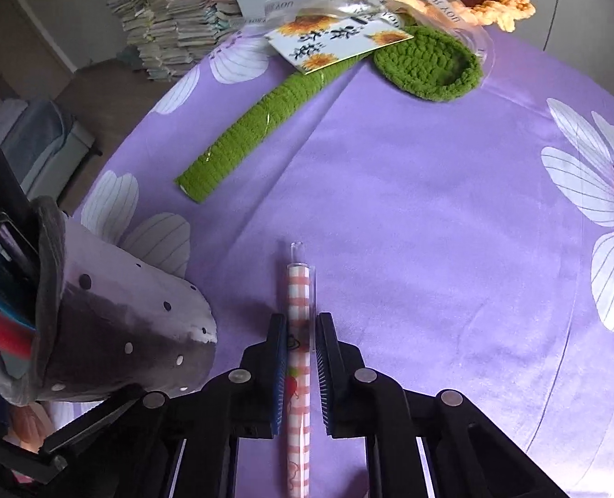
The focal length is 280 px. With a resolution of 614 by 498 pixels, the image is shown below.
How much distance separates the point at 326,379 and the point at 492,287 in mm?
100

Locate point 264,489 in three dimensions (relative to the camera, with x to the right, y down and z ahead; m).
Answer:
(-0.021, 0.121, 0.102)

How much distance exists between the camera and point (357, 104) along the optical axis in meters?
0.180

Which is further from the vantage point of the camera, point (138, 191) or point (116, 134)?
point (116, 134)

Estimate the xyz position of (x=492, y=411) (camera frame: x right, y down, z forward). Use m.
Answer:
(0.090, 0.078, 0.098)

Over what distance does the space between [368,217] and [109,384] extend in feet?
0.458

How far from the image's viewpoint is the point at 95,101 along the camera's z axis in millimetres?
1397

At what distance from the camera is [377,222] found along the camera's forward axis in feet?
0.475

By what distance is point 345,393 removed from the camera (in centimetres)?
7.1

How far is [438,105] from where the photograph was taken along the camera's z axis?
0.169 meters

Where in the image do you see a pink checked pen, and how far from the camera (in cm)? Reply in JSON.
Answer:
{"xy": [300, 376], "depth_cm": 11.2}

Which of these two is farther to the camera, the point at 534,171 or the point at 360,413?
the point at 534,171

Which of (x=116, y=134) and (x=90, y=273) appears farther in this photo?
(x=116, y=134)

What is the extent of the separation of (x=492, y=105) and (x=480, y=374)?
0.618 ft

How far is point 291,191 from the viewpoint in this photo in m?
0.161

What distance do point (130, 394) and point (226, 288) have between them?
0.078 metres

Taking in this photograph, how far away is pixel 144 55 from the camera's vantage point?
104.3 centimetres

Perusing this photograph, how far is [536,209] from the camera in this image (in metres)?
0.130
